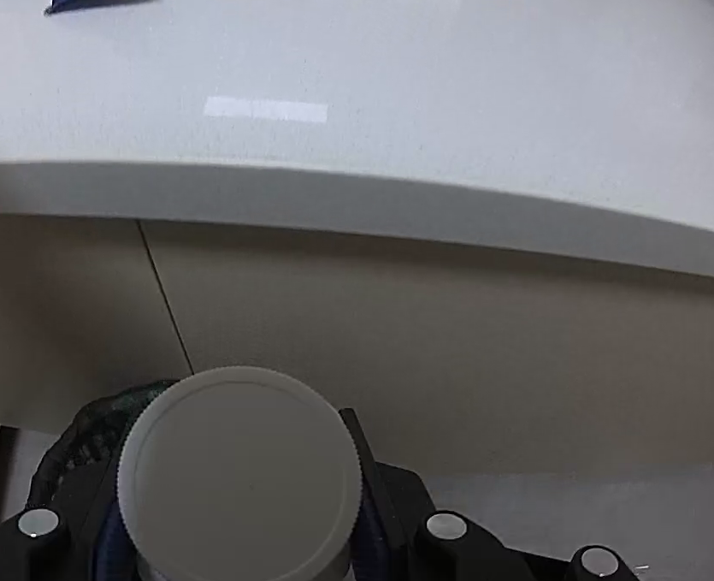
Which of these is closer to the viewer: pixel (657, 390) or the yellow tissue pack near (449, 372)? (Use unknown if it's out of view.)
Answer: unknown
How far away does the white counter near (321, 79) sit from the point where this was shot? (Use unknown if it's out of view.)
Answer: I'd say 21.6 cm.
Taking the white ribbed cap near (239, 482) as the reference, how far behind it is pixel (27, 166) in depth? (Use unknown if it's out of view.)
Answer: I'd say 10.7 cm.
